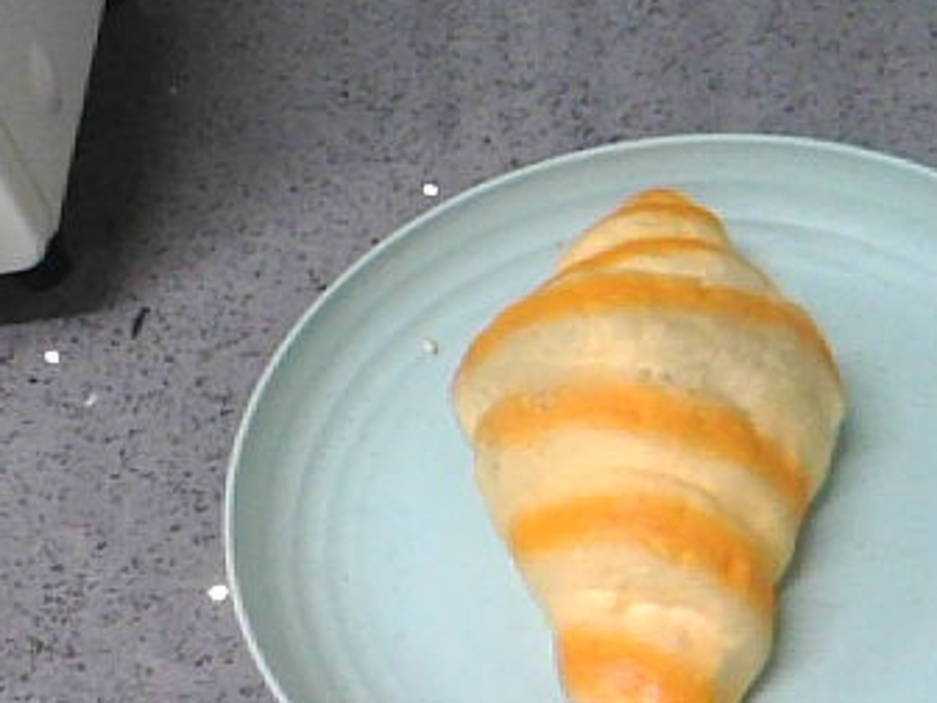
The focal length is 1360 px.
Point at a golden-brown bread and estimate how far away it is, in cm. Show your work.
Position in the image: (648, 408)
Opposite edges: (518, 557), (837, 424)
Size in pixels = sqrt((837 - 518)**2 + (557 - 424)**2) = 346 px
True size ~ 7.4 cm
Depth = focal length * true size / size in pixels = 1360 * 7.4 / 346 = 29.1 cm
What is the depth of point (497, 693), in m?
0.30
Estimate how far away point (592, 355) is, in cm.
28.8
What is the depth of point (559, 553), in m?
0.28
